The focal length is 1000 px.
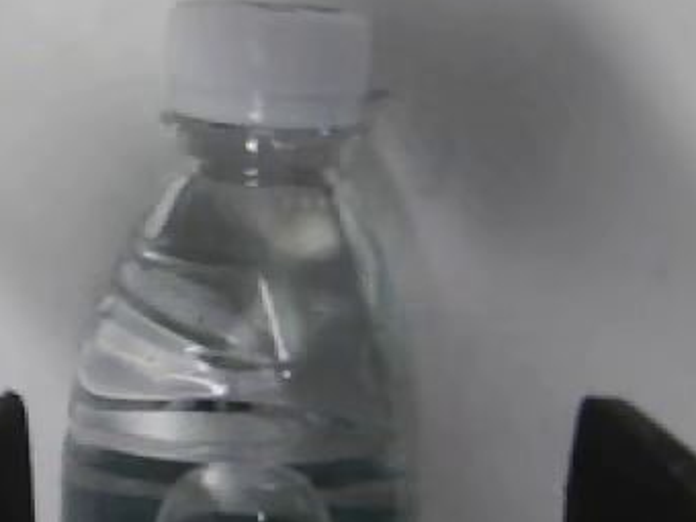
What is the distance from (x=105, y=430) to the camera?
6.26 inches

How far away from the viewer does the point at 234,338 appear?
160 mm

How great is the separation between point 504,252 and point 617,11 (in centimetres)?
4.9

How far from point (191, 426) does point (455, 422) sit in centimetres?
7.0

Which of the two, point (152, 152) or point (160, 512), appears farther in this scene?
point (152, 152)

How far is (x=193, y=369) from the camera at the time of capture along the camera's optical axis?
0.16 meters

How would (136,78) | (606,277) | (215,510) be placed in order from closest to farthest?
1. (215,510)
2. (136,78)
3. (606,277)

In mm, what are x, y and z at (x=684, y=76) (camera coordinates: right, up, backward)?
(62, 34, -191)

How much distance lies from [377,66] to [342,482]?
0.244 feet

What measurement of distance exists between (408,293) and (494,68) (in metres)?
0.05

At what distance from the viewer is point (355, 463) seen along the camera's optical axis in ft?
0.54

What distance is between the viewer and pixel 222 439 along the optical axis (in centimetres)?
15.5

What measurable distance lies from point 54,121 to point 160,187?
0.075ft

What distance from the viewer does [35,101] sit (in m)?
0.18

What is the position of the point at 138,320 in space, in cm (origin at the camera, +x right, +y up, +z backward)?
(-3.4, -1.0, -16.3)

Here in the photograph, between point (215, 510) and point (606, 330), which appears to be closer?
point (215, 510)

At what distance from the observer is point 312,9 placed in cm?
18.0

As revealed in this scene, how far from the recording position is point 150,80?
0.18m

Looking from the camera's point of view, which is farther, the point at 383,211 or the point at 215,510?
the point at 383,211

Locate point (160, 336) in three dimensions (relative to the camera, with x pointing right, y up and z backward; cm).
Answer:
(-3.0, -1.2, -16.1)

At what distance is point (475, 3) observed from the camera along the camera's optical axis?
0.18 m

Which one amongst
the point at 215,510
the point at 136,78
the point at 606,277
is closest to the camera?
the point at 215,510

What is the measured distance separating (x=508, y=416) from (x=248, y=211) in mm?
74
